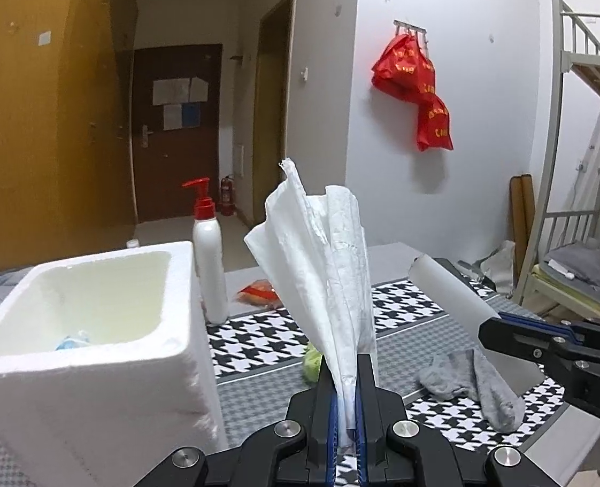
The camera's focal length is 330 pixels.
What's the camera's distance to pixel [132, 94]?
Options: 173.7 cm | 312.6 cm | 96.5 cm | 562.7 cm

312.6 cm

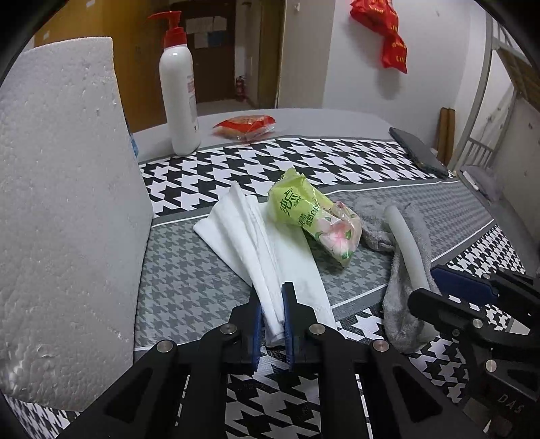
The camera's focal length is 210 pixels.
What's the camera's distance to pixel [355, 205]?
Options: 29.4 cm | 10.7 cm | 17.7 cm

17.7 cm

